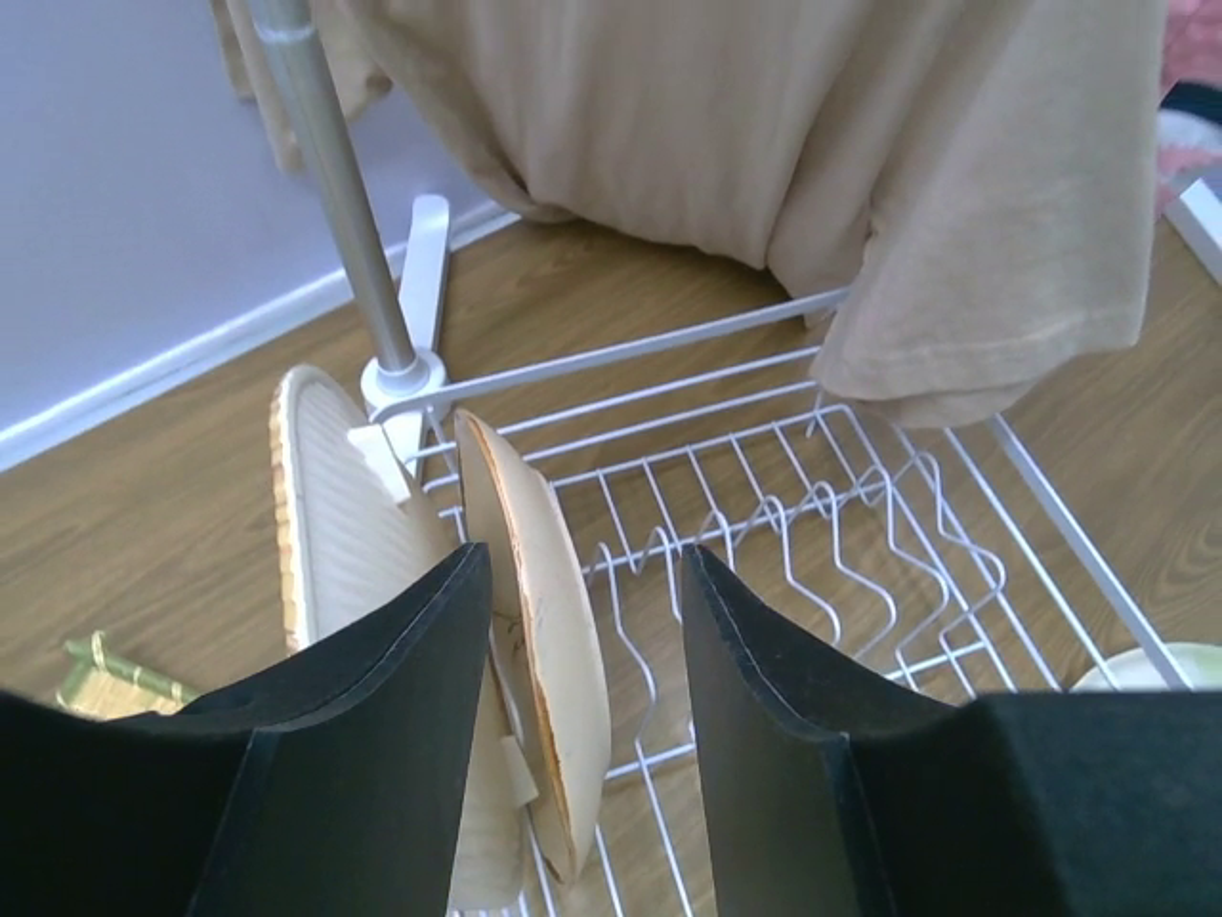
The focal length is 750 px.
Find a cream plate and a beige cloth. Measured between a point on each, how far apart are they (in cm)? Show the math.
Cream plate: pixel (545, 639), depth ≈ 23.4 cm
Beige cloth: pixel (948, 153), depth ≈ 26.3 cm
Difference in the image plane ≈ 21.6 cm
Depth difference = 26.3 - 23.4 = 2.9 cm
Total distance = √(difference in the image plane² + depth difference²) = √(21.6² + 2.9²) = 21.8 cm
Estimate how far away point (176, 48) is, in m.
0.424
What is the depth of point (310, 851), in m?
0.063
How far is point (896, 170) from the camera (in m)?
0.313
